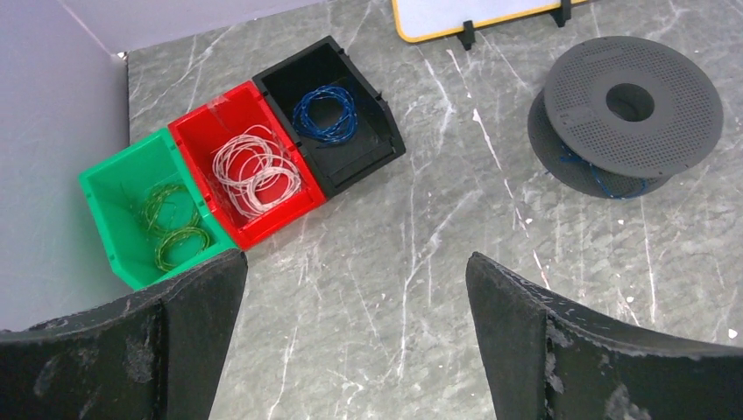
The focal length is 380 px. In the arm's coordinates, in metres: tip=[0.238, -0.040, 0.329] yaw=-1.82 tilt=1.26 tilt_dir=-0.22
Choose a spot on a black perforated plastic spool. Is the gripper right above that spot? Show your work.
Black perforated plastic spool: pixel (651, 148)
Where the gripper would land: (383, 325)
Gap right in the picture ≈ 0.306 m
Gap up in the picture ≈ 0.187 m
Picture right, in the arm's axes = (cos(yaw), sin(yaw)) = (cos(-1.82), sin(-1.82)) = (-0.247, -0.969)
Picture up, in the arm's axes = (-sin(yaw), cos(yaw)) = (0.969, -0.247)
Move = gap right · picture right + gap up · picture up = 0.306 · (-0.247, -0.969) + 0.187 · (0.969, -0.247) = (0.106, -0.343) m
Goal = tip + move = (0.238, -0.040) + (0.106, -0.343) = (0.344, -0.383) m
Length of the move = √(0.106² + (-0.343)²) = 0.359 m
Lined up (within 0.02 m)? 0.359 ≥ 0.02, so no
